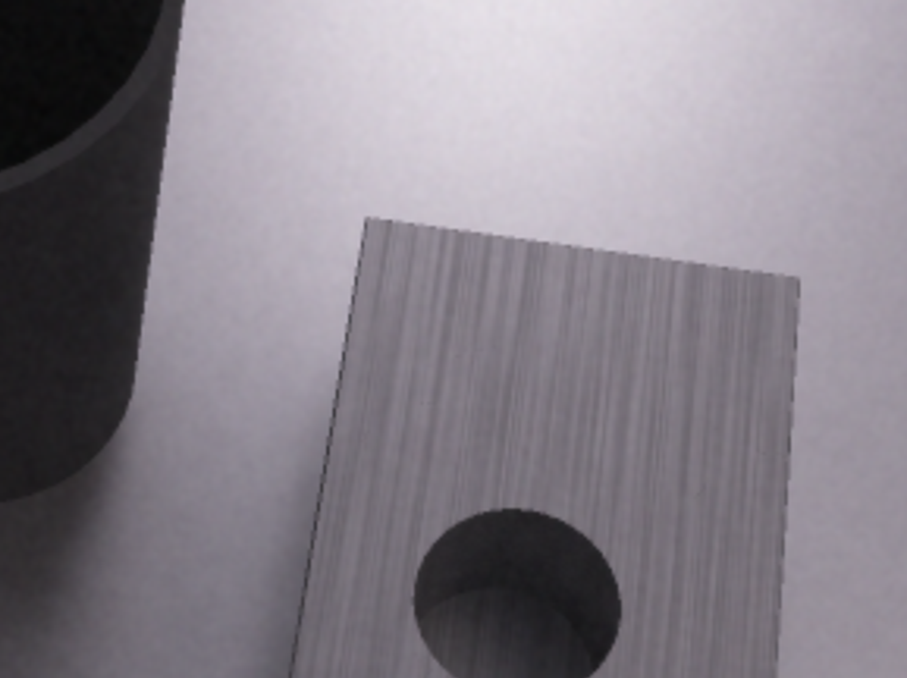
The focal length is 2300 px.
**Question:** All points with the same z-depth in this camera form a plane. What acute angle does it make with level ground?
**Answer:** 30°

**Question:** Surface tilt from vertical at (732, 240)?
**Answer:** 90°

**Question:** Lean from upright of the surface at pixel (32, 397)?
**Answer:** 6°

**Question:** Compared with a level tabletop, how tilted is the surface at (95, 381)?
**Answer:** 84°

